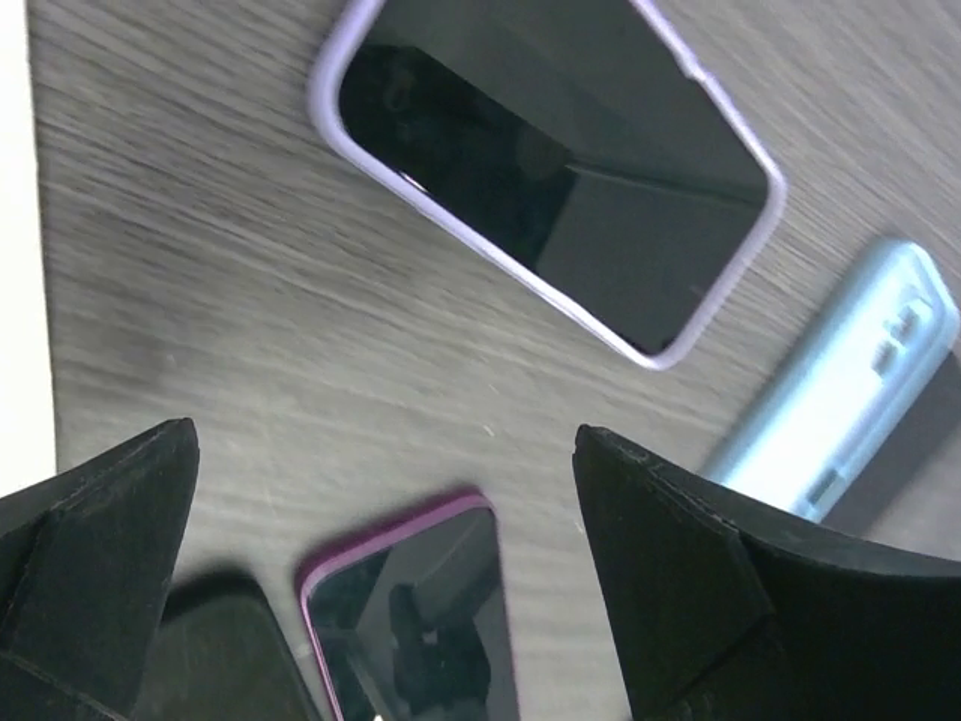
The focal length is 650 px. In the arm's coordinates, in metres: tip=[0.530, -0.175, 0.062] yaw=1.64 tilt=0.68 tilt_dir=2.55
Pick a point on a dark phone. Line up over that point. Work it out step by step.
Dark phone: at (219, 676)
Spot straight below the gripper: (322, 387)
Gap right in the image: about -0.036 m
Gap up in the image: about -0.089 m
Image right, in the arm's axes = (cos(yaw), sin(yaw)) = (cos(1.64), sin(1.64)) = (-0.069, 0.998)
Image up, in the arm's axes = (-sin(yaw), cos(yaw)) = (-0.998, -0.069)
Move = gap right * image right + gap up * image up = -0.036 * (-0.069, 0.998) + (-0.089) * (-0.998, -0.069) = (0.091, -0.030) m
Goal = tip + move = (0.530, -0.175) + (0.091, -0.030) = (0.621, -0.205) m
Distance to move = sqrt(0.091^2 + (-0.030)^2) = 0.096 m
Lined up before the move (within 0.02 m)? 0.096 >= 0.02, so no
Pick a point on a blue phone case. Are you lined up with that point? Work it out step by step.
Blue phone case: at (826, 413)
Spot straight below the gripper: (322, 387)
Gap right in the image: about 0.231 m
Gap up in the image: about -0.050 m
Image right, in the arm's axes = (cos(yaw), sin(yaw)) = (cos(1.64), sin(1.64)) = (-0.069, 0.998)
Image up, in the arm's axes = (-sin(yaw), cos(yaw)) = (-0.998, -0.069)
Move = gap right * image right + gap up * image up = 0.231 * (-0.069, 0.998) + (-0.050) * (-0.998, -0.069) = (0.034, 0.234) m
Goal = tip + move = (0.530, -0.175) + (0.034, 0.234) = (0.564, 0.059) m
Distance to move = sqrt(0.034^2 + 0.234^2) = 0.236 m
Lined up (within 0.02 m)? 0.236 >= 0.02, so no
